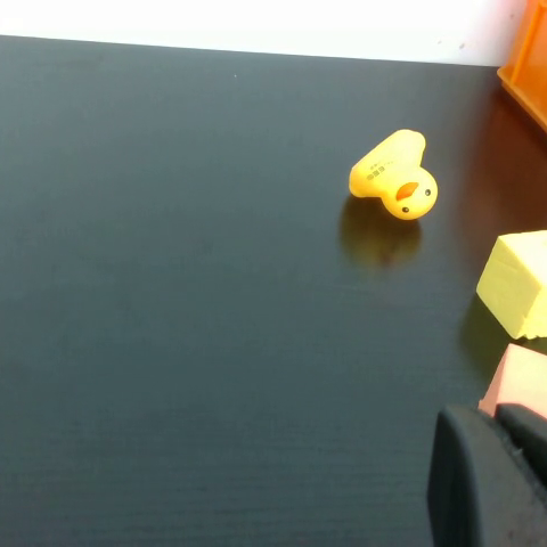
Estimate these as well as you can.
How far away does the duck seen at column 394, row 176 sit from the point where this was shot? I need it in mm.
~378 mm

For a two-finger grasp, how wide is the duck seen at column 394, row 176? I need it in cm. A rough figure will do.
~4 cm

